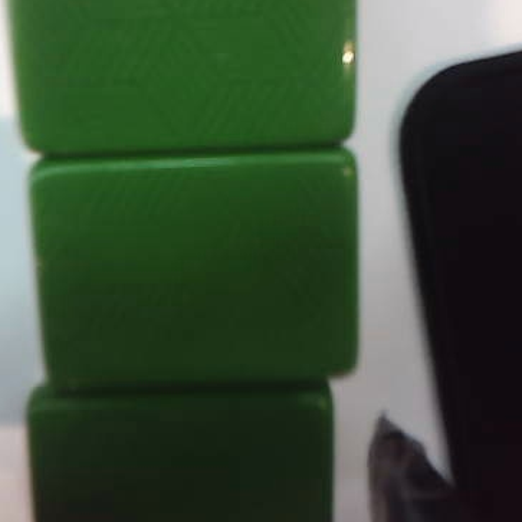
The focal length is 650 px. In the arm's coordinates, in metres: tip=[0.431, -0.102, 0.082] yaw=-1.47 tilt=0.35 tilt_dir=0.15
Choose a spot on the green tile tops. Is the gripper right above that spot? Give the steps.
Green tile tops: pixel (184, 268)
Where the gripper would land: (154, 443)
Gap right in the image ≈ 0.005 m
Gap up in the image ≈ 0.028 m
Image right, in the arm's axes = (cos(yaw), sin(yaw)) = (cos(-1.47), sin(-1.47)) = (0.101, -0.995)
Image up, in the arm's axes = (-sin(yaw), cos(yaw)) = (0.995, 0.101)
Move = gap right × image right + gap up × image up = 0.005 × (0.101, -0.995) + 0.028 × (0.995, 0.101) = (0.028, -0.002) m
New position = tip + move = (0.431, -0.102) + (0.028, -0.002) = (0.459, -0.104) m
Length of the move = √(0.028² + (-0.002)²) = 0.028 m
Lined up (within 0.02 m)? 0.028 ≥ 0.02, so no
